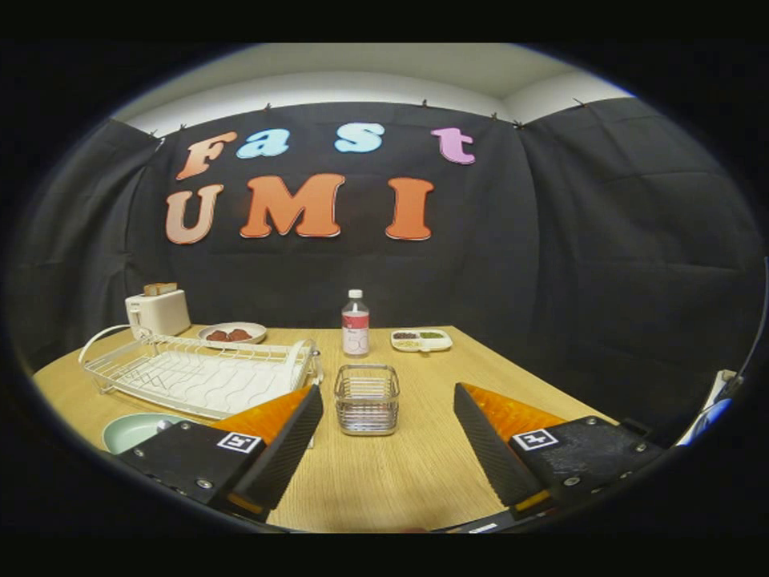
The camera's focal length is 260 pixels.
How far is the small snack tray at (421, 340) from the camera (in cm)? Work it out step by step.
Physical size ≈ 16.2 cm
Edge pixels: (390, 340), (452, 340)
Apparent size = 452 - 390 = 62 px
Distance from the camera = focal length × physical size / apparent size = 260 × 16.2 / 62 = 67.9 cm
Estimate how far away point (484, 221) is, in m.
0.85
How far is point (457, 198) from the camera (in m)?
0.83
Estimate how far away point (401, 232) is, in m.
0.83
